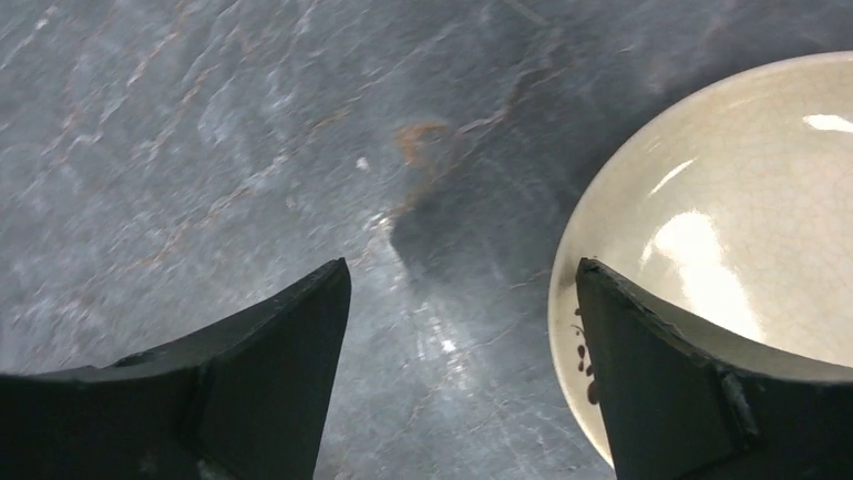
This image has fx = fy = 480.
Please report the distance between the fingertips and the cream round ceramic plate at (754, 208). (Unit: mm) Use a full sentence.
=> The Euclidean distance from the gripper fingertips to the cream round ceramic plate at (754, 208) is 91 mm.
